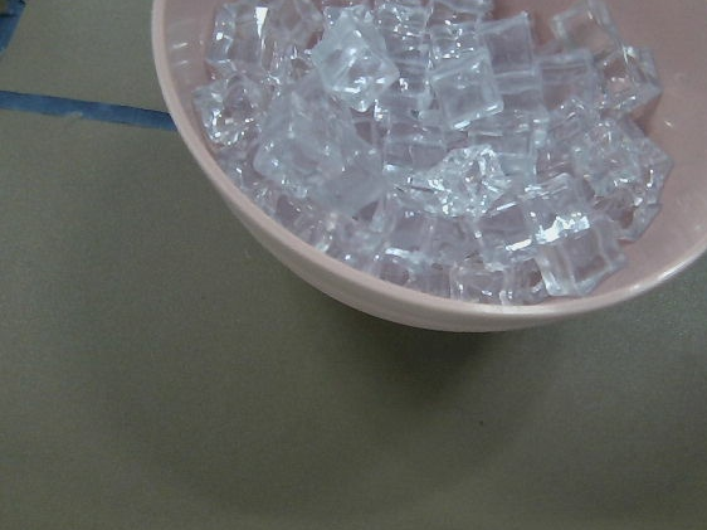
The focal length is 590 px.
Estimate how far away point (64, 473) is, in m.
0.204
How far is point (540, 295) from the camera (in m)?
0.202
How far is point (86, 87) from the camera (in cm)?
27.3
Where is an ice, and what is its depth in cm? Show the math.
Location: (350, 58)
Edge pixels: (325, 33), (383, 89)
Apparent span = sqrt((383 - 325)^2 + (89 - 33)^2) = 81 px
True span ≈ 3.2 cm
Depth = focal length * true span / apparent span = 590 * 3.2 / 81 = 23.3 cm
